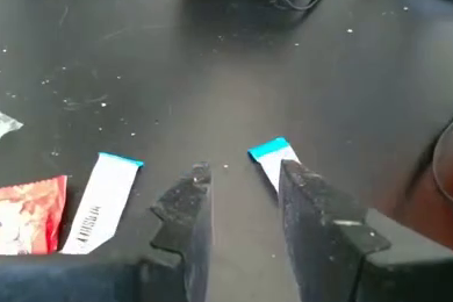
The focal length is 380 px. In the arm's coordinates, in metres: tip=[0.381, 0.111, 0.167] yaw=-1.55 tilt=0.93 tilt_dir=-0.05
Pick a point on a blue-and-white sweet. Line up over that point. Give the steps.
Blue-and-white sweet: at (271, 157)
Where the gripper would land: (200, 281)
Offset right in the image ≈ 0.053 m
Offset up in the image ≈ 0.091 m
Image right, in the arm's axes = (cos(yaw), sin(yaw)) = (cos(-1.55), sin(-1.55)) = (0.021, -1.000)
Image up, in the arm's axes = (-sin(yaw), cos(yaw)) = (1.000, 0.021)
Move = offset right · image right + offset up · image up = 0.053 · (0.021, -1.000) + 0.091 · (1.000, 0.021) = (0.092, -0.051) m
Target = tip + move = (0.381, 0.111) + (0.092, -0.051) = (0.473, 0.060) m
Distance to move = √(0.092² + (-0.051)²) = 0.105 m
Lined up before the move (within 0.02 m)? 0.105 ≥ 0.02, so no
